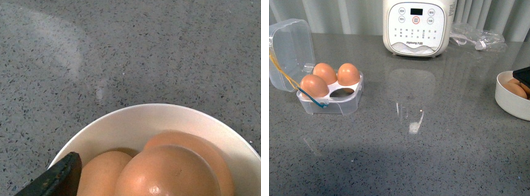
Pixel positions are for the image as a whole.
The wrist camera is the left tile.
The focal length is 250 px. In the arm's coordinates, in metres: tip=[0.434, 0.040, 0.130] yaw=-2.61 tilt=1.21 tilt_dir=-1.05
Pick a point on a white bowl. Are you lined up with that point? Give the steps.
White bowl: pixel (141, 115)
Where the gripper would land, going straight down: (172, 159)
Error right in the picture ≈ -0.015 m
Error up in the picture ≈ 0.040 m
Picture right, in the arm's axes = (cos(yaw), sin(yaw)) = (cos(-2.61), sin(-2.61)) = (-0.862, -0.507)
Picture up, in the arm's axes = (-sin(yaw), cos(yaw)) = (0.507, -0.862)
Move = error right · picture right + error up · picture up = -0.015 · (-0.862, -0.507) + 0.040 · (0.507, -0.862) = (0.033, -0.027) m
Target = tip + move = (0.434, 0.040) + (0.033, -0.027) = (0.467, 0.013) m
Length of the move = √(0.033² + (-0.027)²) = 0.043 m
Lined up (within 0.02 m)? 0.043 ≥ 0.02, so no
